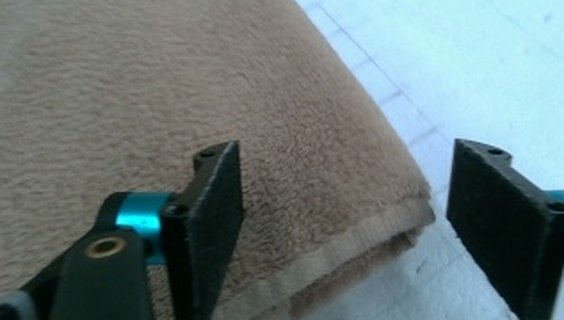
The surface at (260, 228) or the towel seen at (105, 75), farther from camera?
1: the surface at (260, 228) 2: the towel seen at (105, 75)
2: the towel seen at (105, 75)
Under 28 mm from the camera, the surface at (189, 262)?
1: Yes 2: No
2: No
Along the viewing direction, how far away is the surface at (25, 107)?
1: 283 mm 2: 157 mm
2: 157 mm
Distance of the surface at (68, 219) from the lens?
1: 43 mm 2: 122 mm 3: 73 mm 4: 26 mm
2: 122 mm
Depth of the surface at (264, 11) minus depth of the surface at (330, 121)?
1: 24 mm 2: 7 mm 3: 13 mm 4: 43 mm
4: 43 mm
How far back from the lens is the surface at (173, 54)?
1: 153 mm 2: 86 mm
1: 153 mm
